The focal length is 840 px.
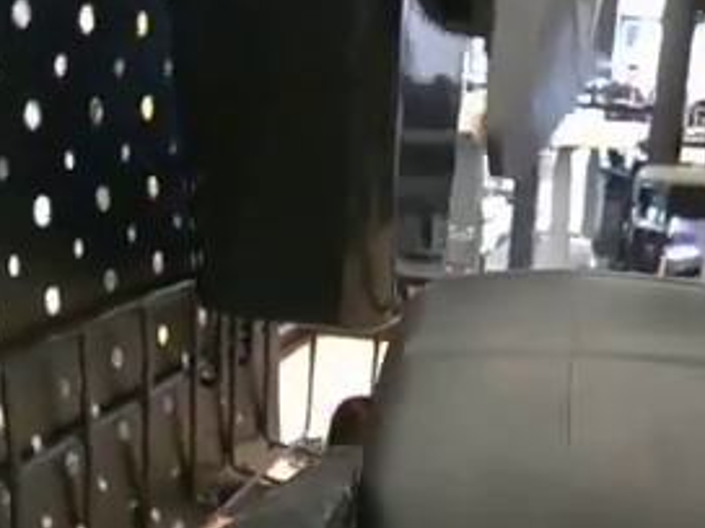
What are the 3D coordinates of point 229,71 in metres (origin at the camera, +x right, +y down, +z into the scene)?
(-0.034, -0.055, 0.256)

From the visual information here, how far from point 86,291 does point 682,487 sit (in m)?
0.219

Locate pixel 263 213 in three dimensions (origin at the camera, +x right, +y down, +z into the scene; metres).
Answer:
(-0.026, -0.015, 0.264)

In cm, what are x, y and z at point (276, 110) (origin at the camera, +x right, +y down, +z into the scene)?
(-2.1, -4.4, 25.4)

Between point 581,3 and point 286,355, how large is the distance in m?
0.253

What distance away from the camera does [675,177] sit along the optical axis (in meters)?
1.034

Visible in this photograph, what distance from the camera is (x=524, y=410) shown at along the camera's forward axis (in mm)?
87

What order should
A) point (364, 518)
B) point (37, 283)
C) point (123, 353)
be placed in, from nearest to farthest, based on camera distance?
point (364, 518)
point (37, 283)
point (123, 353)

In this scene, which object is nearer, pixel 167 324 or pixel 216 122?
pixel 216 122

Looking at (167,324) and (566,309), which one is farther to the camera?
(167,324)

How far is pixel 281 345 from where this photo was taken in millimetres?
390

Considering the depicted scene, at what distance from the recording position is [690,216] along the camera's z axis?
3.371 ft

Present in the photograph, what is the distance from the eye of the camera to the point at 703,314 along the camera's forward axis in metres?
0.092

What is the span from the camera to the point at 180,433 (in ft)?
1.043

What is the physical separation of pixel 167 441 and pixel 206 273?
0.072 m

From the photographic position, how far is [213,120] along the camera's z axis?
26.2cm

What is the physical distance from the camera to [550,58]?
15.8 cm

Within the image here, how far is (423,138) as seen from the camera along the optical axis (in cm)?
28.3

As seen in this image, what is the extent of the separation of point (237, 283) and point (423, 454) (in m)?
0.192

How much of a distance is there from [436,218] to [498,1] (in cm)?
14.8

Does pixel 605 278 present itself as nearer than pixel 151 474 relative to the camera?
Yes

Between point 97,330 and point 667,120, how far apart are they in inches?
38.79

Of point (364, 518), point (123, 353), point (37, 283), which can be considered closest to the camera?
point (364, 518)
